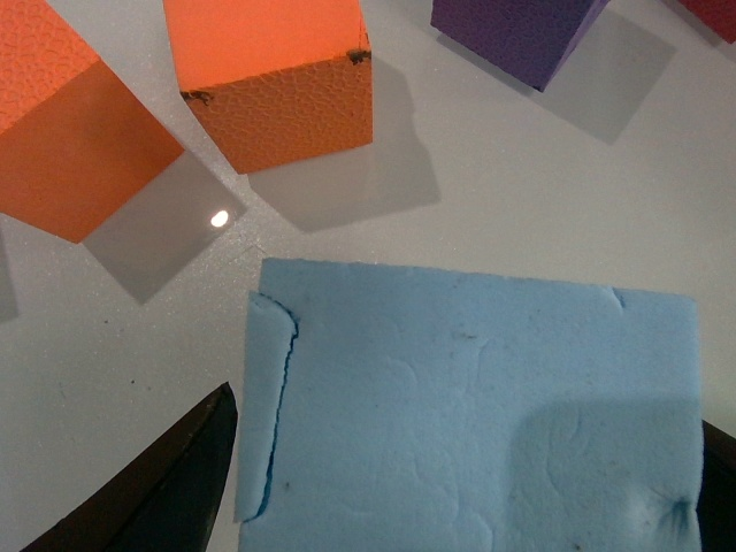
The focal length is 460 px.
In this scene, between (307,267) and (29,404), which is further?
(29,404)

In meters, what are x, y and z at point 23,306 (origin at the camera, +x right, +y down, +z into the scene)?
(-0.147, 0.010, 0.195)

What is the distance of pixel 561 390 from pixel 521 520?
0.018 m

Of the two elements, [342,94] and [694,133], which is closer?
[342,94]

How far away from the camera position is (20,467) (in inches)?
7.18

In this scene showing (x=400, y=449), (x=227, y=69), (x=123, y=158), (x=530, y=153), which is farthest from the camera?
(x=530, y=153)

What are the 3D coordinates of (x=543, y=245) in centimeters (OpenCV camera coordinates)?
(7.4, -1.6, 19.4)

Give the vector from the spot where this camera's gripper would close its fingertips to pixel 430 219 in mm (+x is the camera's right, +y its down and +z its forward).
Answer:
(18, -49, 95)

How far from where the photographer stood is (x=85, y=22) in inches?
8.42

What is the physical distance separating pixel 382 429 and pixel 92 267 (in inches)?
7.18

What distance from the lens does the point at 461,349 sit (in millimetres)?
65

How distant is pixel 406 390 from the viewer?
0.209 ft

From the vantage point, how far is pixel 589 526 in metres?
0.062

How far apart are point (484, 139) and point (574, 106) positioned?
0.044 m

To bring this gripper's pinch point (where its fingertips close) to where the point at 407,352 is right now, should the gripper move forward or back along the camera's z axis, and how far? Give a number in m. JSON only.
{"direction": "back", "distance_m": 0.037}

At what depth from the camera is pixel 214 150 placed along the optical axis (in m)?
0.205

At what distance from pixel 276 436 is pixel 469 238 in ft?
0.490

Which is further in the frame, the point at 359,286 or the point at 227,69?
the point at 227,69

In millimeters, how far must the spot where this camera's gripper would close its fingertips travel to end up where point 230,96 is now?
104

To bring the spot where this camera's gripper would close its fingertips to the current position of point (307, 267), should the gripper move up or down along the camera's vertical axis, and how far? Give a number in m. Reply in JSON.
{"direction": "up", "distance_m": 0.024}

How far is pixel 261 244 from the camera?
0.197 metres

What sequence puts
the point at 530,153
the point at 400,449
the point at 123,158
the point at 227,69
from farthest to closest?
the point at 530,153 > the point at 123,158 > the point at 227,69 > the point at 400,449

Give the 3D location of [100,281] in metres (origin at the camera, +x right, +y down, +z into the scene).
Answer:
(-0.115, -0.001, 0.196)

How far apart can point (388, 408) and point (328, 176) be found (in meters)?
0.153

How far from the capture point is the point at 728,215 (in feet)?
0.638

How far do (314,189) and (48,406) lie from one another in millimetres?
142

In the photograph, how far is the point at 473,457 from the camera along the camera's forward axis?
0.062 m
